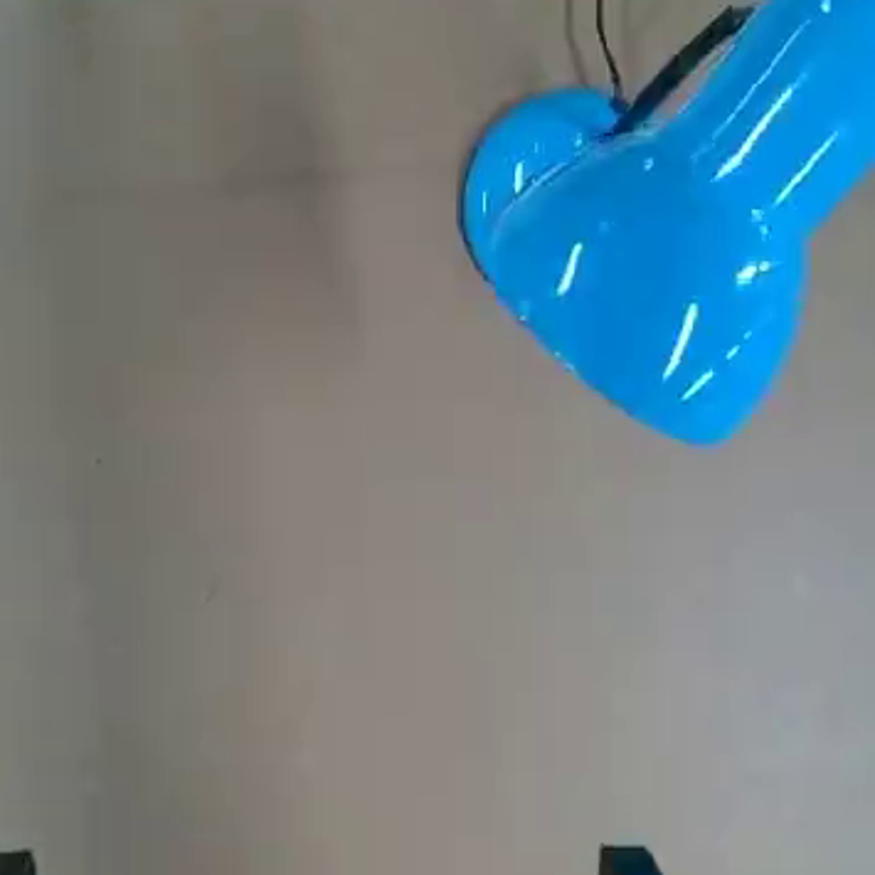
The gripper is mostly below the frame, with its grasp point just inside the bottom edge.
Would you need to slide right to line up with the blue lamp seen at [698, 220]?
Yes

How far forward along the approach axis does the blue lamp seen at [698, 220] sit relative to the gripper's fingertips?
That'd be 0.125 m.

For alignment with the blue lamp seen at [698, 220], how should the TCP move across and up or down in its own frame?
It's 0.097 m right and 0.125 m up in the gripper's frame.

